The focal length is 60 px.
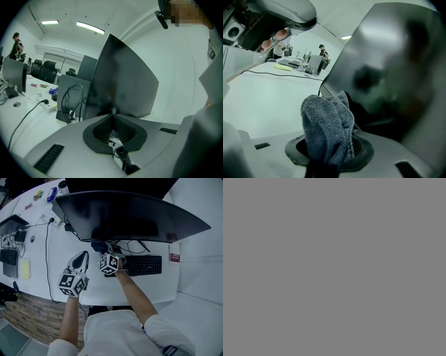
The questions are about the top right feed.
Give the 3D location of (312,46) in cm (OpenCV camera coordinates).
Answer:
(-143.6, -294.5, 360.8)

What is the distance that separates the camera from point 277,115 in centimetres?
12.6

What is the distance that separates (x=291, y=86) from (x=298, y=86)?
0.044 m

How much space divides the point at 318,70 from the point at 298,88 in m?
0.482

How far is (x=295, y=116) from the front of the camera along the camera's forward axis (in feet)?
0.532

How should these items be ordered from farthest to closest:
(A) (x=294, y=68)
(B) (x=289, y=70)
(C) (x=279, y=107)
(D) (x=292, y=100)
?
1. (A) (x=294, y=68)
2. (B) (x=289, y=70)
3. (D) (x=292, y=100)
4. (C) (x=279, y=107)

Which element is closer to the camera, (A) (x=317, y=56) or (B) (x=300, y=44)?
(A) (x=317, y=56)

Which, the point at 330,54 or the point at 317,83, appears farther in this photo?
the point at 330,54

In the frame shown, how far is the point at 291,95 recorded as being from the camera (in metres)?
0.237

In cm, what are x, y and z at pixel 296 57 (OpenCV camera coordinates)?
(-141.4, -123.1, 196.4)

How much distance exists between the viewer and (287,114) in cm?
15.1

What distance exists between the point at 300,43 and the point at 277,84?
450.4 centimetres

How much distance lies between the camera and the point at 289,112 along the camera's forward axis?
162 millimetres

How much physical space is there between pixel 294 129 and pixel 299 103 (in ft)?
0.395

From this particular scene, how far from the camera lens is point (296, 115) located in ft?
0.547

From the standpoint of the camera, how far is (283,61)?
0.667 meters

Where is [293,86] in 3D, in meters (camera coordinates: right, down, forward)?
(-0.234, -0.016, 0.308)

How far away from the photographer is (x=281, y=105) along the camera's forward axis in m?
0.168

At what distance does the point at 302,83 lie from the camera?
0.393 m

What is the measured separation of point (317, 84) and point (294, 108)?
0.358 metres

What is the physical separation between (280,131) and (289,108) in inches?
3.53

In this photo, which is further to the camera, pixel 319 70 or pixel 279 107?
pixel 319 70

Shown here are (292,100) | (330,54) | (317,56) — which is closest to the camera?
(292,100)
